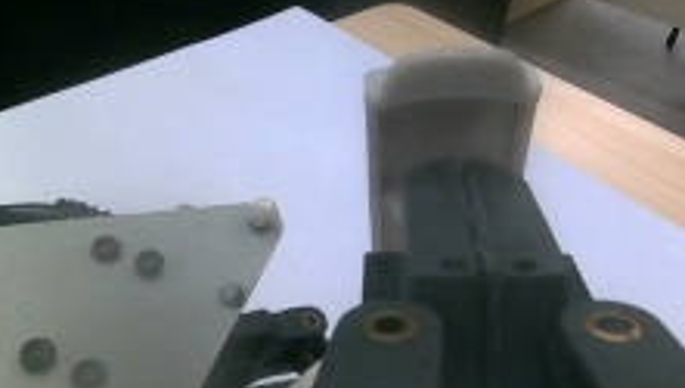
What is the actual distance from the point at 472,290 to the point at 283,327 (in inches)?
4.23

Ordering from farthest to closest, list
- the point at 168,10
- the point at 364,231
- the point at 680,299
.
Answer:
the point at 168,10 > the point at 364,231 > the point at 680,299

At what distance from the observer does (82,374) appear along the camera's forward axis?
0.309 feet

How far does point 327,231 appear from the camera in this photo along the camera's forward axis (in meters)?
0.338

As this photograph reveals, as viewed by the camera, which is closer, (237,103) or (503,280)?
(503,280)

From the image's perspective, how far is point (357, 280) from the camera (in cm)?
31.0

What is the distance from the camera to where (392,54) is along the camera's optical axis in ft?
1.681

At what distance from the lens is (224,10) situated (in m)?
0.918

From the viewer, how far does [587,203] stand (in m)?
0.343

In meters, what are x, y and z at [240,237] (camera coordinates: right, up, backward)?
(-0.017, -0.007, -0.120)

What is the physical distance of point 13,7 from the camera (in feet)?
2.402

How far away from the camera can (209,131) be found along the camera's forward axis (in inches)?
16.15

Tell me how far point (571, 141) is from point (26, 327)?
37.9 centimetres

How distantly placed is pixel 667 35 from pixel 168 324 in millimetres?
1977

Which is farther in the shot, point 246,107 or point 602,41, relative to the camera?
point 602,41

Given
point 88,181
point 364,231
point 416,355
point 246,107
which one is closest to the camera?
point 416,355

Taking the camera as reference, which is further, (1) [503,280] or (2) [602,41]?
(2) [602,41]

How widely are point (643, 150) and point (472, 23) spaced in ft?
3.260

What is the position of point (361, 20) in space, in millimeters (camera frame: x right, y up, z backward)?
(17, 145, -561)

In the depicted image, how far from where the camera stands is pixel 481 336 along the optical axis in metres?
0.080

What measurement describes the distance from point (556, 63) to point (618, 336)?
1.750m

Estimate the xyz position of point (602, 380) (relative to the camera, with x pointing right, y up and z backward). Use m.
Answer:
(0.024, -0.017, -0.060)

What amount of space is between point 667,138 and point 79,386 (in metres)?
0.414
